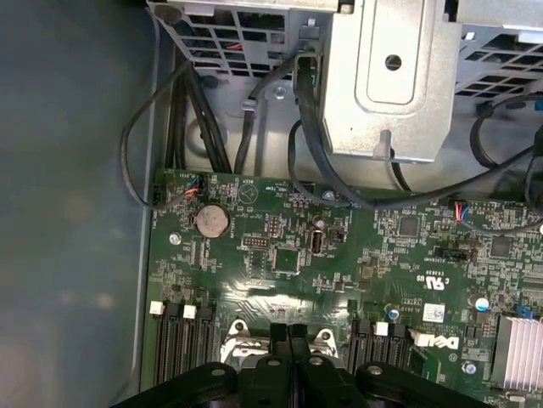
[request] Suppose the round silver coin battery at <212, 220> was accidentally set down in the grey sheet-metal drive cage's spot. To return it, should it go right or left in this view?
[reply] left
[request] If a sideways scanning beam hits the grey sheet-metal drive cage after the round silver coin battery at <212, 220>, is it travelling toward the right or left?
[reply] right
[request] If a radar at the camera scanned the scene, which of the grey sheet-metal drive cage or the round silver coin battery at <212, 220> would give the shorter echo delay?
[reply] the grey sheet-metal drive cage
